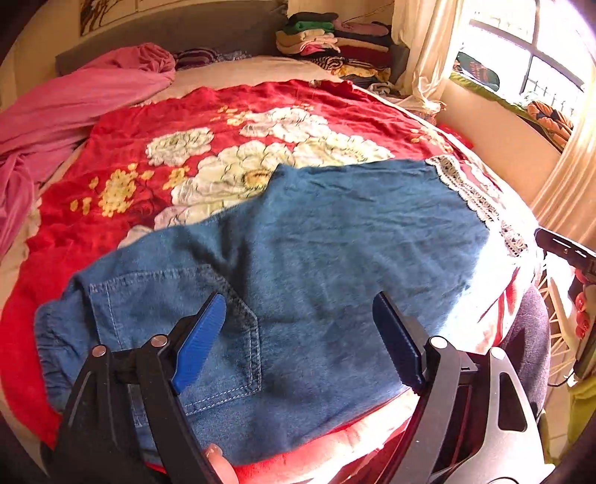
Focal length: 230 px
Where in the image can you see a red floral blanket?
=> [123, 156]
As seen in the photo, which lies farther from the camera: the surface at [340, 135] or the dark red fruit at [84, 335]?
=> not in this picture
